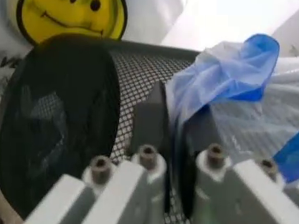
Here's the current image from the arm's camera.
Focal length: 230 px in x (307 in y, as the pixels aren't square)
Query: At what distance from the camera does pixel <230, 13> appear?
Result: 483 millimeters.
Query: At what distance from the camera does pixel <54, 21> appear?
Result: 283 millimeters.
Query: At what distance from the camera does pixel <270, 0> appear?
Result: 507 millimeters.
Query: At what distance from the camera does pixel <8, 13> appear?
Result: 237 millimeters.
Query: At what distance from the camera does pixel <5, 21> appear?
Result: 241 millimeters.
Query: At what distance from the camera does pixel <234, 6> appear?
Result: 471 millimeters.
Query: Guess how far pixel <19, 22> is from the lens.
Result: 253 millimeters.
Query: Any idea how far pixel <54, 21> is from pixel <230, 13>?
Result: 359 millimeters.
